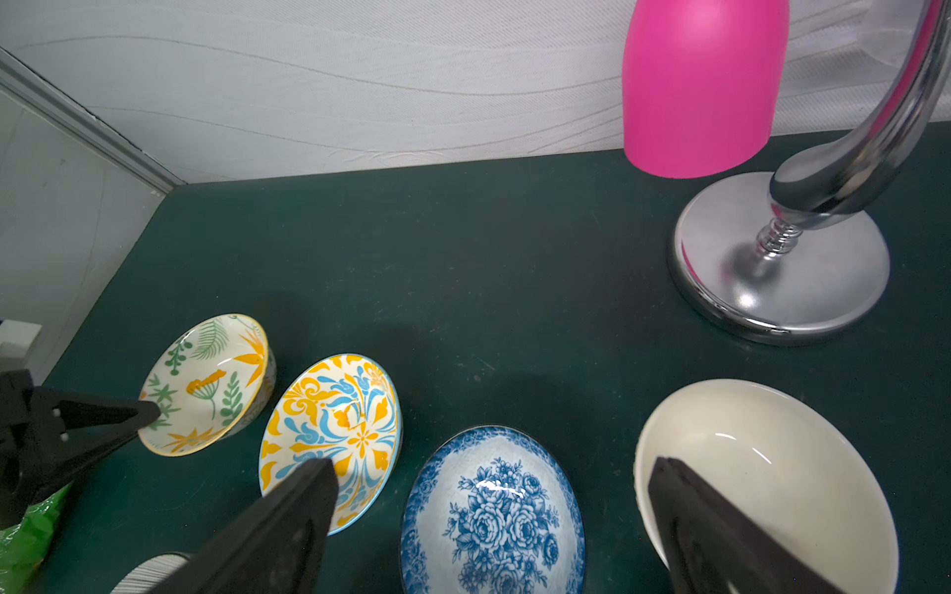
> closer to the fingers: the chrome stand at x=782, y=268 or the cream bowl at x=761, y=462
the cream bowl
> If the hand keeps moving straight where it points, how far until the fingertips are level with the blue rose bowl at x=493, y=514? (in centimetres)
8.0 cm
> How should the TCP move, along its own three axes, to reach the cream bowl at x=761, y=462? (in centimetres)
right by 17.7 cm, then down by 9.6 cm, then forward by 8.2 cm
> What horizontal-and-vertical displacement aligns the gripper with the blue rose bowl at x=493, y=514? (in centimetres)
right by 0.8 cm, then down by 14.3 cm
